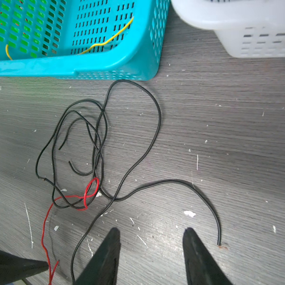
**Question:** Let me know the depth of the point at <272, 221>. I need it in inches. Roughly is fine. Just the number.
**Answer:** 6

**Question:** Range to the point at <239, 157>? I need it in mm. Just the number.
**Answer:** 164

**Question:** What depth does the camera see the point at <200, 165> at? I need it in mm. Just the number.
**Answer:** 182

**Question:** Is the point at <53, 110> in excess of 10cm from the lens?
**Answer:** yes

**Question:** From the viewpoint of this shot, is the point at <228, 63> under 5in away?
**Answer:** no

